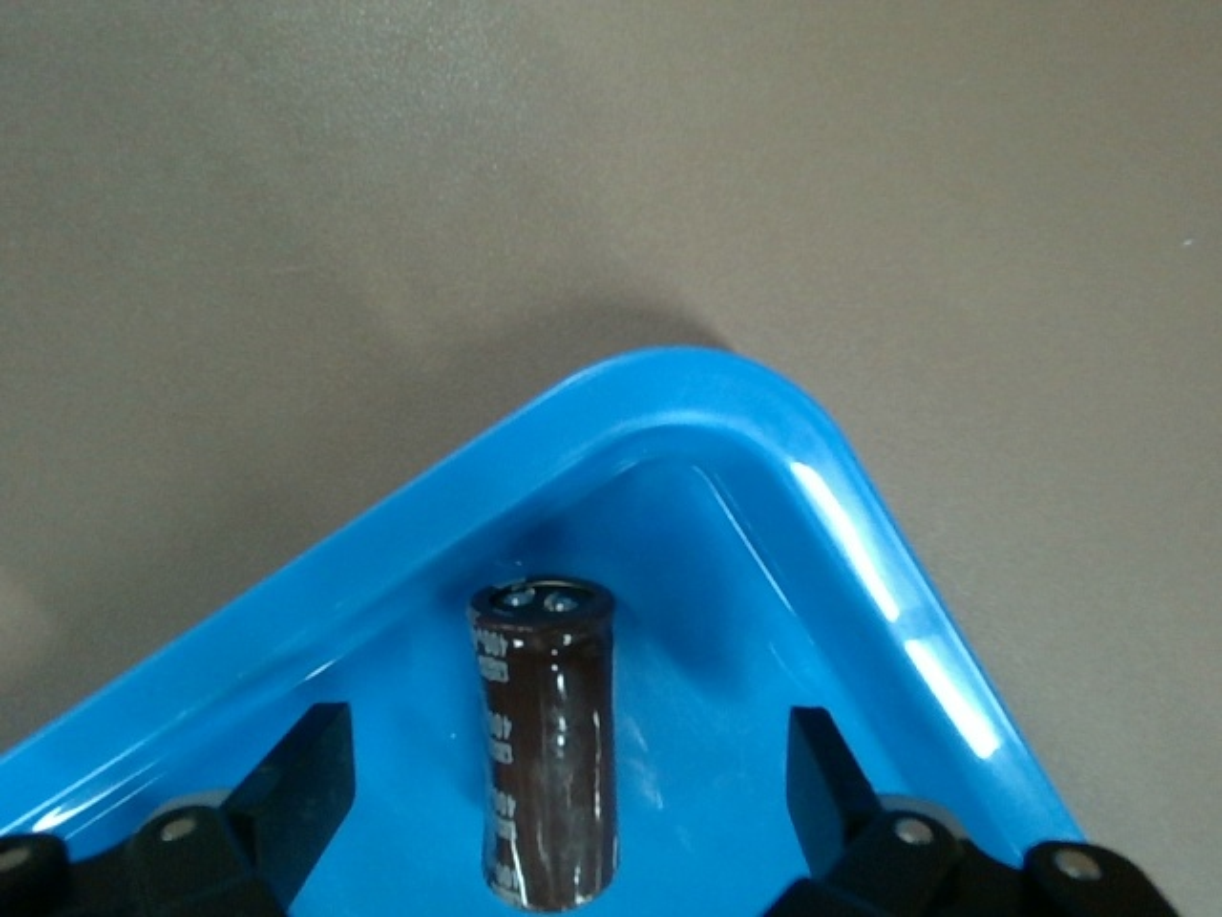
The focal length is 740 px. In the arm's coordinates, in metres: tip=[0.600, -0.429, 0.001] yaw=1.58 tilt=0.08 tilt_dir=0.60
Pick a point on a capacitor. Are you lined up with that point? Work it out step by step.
Capacitor: at (545, 736)
Going straight down, the gripper lands at: (570, 746)
Offset right in the image: about -0.004 m
Offset up in the image: about 0.015 m
Image right, in the arm's axes = (cos(yaw), sin(yaw)) = (cos(1.58), sin(1.58)) = (-0.009, 1.000)
Image up, in the arm's axes = (-sin(yaw), cos(yaw)) = (-1.000, -0.009)
Move = offset right * image right + offset up * image up = -0.004 * (-0.009, 1.000) + 0.015 * (-1.000, -0.009) = (-0.015, -0.004) m
Goal = tip + move = (0.600, -0.429) + (-0.015, -0.004) = (0.585, -0.433) m
Distance to move = sqrt((-0.015)^2 + (-0.004)^2) = 0.016 m
Lined up (within 0.02 m)? 0.016 < 0.02, so yes
